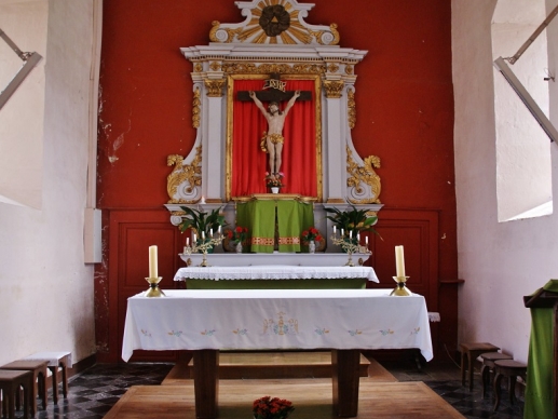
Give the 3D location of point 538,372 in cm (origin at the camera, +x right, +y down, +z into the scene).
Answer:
(175, 110, 432)

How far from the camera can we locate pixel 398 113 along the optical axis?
30.0ft

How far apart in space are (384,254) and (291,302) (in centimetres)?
409

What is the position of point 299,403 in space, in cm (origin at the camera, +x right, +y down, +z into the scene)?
(18, 173, 576)

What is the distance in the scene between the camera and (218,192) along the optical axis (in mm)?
8812

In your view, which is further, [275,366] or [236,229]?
[236,229]

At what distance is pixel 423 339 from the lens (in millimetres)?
5004

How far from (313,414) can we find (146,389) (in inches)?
77.2

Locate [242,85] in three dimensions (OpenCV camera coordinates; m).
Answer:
(-0.51, -1.74, 9.08)

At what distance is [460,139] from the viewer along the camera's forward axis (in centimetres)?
893

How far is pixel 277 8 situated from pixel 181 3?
4.50 ft

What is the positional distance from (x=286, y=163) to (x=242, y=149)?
0.64m

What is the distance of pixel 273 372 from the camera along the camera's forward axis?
23.1 ft

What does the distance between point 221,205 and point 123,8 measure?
3.14 m

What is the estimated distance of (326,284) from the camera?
7.75m

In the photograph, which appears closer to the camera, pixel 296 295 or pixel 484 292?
pixel 296 295

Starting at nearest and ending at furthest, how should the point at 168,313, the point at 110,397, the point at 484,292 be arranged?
1. the point at 168,313
2. the point at 110,397
3. the point at 484,292

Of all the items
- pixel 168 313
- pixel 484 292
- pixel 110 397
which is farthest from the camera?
pixel 484 292

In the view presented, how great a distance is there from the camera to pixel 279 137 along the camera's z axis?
8.73m

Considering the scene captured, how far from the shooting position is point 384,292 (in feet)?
19.0

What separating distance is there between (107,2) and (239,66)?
2.06 metres

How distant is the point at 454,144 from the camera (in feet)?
29.9

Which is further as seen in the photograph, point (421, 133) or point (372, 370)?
point (421, 133)
